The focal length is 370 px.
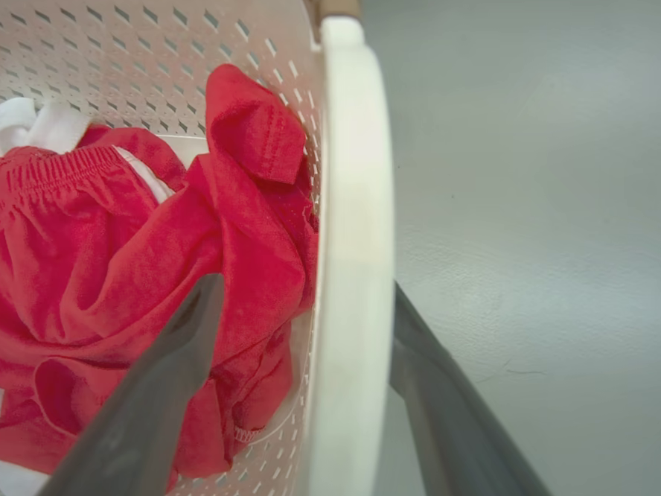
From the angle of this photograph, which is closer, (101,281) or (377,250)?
(377,250)

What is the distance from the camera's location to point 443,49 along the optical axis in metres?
0.212

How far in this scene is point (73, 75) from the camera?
173mm

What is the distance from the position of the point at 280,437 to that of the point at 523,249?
15.2cm

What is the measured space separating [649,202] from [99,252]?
25.7 centimetres

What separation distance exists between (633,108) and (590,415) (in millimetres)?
153

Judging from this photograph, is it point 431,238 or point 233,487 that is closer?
point 233,487

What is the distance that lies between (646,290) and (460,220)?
0.303ft

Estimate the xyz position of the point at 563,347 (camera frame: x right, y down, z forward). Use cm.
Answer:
(11.3, 4.8, 18.1)

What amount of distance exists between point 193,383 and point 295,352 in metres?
0.102

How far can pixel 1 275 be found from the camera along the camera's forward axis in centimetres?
15.6

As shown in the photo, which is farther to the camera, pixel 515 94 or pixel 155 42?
pixel 515 94

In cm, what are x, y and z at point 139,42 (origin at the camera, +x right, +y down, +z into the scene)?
(-7.7, -8.2, 14.8)

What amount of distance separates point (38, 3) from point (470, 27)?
0.663 feet

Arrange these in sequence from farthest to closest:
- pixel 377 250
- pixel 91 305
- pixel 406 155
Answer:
pixel 406 155 > pixel 91 305 > pixel 377 250

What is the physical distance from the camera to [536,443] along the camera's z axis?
0.176 metres

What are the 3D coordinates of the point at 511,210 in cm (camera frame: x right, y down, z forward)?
(9.2, -1.9, 19.4)

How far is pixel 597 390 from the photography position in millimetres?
175

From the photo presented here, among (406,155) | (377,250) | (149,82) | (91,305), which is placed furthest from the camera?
(406,155)

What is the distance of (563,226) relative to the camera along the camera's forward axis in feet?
0.621

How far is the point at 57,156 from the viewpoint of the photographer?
0.161 m

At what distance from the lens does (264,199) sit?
15.9cm

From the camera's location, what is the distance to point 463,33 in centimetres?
21.1
